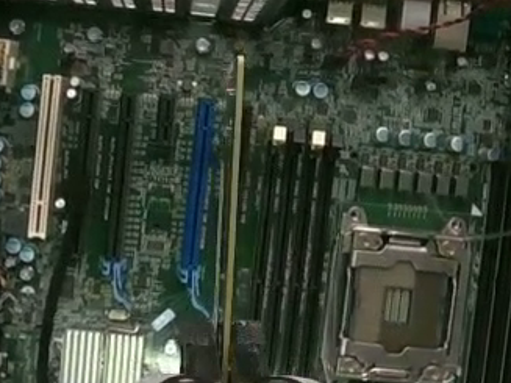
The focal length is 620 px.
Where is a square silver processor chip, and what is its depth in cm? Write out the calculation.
Pixel: (396, 321)
Edges: (389, 382), (401, 232)
Span in the image = √((401 − 389)² + (382 − 232)²) = 150 px
Real span ≈ 8.3 cm
Depth = focal length × real span ÷ span in the image = 620 × 8.3 ÷ 150 = 34.3 cm
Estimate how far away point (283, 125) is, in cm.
32.1
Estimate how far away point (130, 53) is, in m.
0.34
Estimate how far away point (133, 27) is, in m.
0.34
